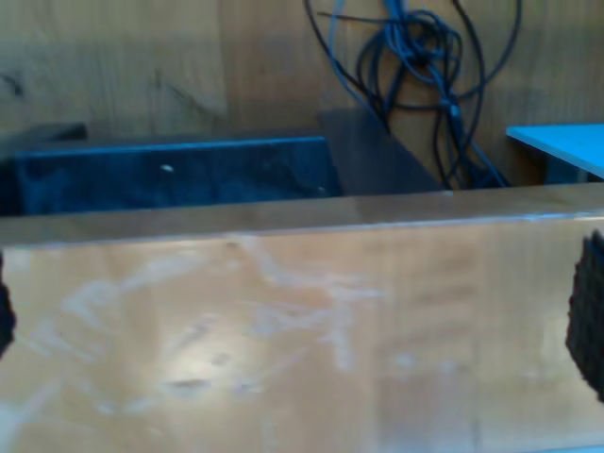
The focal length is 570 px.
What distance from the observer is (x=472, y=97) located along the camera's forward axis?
1.778 feet

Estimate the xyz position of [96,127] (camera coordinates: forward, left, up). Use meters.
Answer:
(0.508, 0.186, 0.085)

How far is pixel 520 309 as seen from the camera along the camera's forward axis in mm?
225

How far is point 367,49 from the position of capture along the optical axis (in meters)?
0.51

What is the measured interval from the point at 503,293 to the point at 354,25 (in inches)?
13.48

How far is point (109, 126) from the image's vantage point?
0.51 meters

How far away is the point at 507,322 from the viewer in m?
0.23

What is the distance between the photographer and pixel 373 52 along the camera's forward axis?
1.663 feet

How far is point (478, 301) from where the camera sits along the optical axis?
22.4 cm

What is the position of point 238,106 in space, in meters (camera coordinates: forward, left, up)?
(0.508, 0.062, 0.104)

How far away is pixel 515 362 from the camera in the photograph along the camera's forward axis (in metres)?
0.23

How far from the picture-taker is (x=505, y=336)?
228 millimetres

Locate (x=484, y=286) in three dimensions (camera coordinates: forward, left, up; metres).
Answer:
(0.222, -0.067, -0.024)
